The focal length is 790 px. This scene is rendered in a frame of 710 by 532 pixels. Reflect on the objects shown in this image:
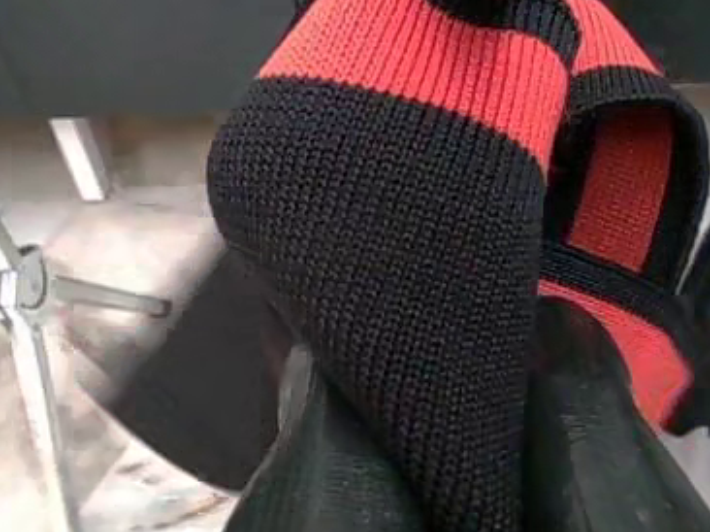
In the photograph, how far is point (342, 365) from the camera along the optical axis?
0.214 feet

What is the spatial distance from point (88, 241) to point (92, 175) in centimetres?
9.7

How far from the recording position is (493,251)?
67 millimetres

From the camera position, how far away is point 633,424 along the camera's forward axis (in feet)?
0.21

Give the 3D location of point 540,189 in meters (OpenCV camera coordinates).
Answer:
(0.018, -0.007, 0.073)

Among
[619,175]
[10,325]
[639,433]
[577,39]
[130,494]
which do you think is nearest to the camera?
[639,433]

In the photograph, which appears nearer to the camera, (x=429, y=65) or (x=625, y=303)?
(x=429, y=65)

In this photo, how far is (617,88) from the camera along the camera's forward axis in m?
0.09

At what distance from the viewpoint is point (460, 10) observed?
0.08m

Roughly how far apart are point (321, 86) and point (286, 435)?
3.1 cm

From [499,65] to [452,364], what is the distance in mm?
30

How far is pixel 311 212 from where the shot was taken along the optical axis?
2.67 inches

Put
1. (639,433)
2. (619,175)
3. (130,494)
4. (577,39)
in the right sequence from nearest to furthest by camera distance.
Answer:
1. (639,433)
2. (577,39)
3. (619,175)
4. (130,494)

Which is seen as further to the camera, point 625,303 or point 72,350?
point 72,350

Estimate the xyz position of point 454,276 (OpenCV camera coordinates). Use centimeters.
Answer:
(0.8, 0.1, 6.5)

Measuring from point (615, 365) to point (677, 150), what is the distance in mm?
48

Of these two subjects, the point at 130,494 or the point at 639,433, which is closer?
the point at 639,433

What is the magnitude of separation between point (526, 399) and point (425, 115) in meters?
0.03

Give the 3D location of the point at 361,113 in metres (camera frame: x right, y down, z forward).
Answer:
(0.001, -0.013, 0.069)

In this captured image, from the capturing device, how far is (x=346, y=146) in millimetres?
68

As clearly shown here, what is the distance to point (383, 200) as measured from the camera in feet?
0.22

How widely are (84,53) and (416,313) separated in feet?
3.20

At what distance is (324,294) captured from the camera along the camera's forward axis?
6.6 centimetres
